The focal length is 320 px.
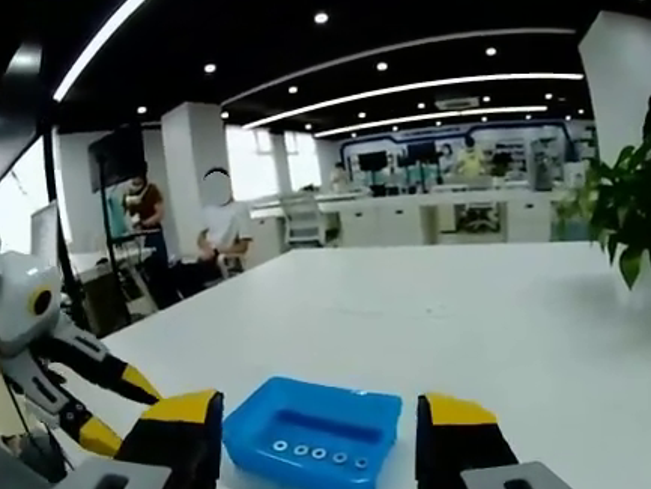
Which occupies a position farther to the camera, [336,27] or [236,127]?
[236,127]

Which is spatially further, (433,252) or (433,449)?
(433,252)

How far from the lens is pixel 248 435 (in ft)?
1.018

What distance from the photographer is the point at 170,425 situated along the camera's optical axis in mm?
73

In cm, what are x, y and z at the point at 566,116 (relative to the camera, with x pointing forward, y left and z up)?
(438.3, -458.5, 241.3)

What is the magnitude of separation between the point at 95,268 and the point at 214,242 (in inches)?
35.76

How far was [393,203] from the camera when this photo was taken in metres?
2.820

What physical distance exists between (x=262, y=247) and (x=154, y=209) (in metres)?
1.415

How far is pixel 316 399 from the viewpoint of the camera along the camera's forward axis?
1.130ft

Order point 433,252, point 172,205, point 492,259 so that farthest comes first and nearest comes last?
1. point 172,205
2. point 433,252
3. point 492,259

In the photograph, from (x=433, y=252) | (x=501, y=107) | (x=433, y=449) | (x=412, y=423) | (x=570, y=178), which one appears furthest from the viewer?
(x=501, y=107)

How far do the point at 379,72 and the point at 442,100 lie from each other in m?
1.605

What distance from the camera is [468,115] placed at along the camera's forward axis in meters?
5.128

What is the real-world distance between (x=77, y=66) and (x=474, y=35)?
404.4cm

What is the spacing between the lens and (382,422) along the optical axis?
307 millimetres

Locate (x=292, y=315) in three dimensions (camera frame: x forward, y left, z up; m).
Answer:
(0.697, 0.074, -0.158)

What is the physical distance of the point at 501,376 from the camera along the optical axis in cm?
36.5

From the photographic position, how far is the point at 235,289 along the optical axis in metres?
0.933

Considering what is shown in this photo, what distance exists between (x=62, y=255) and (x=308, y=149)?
210.25 inches

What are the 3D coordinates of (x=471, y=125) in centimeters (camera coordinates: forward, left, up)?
(519.2, -273.1, 220.8)

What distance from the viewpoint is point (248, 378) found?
462mm

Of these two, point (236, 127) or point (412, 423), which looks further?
point (236, 127)

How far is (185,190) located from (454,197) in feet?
11.149
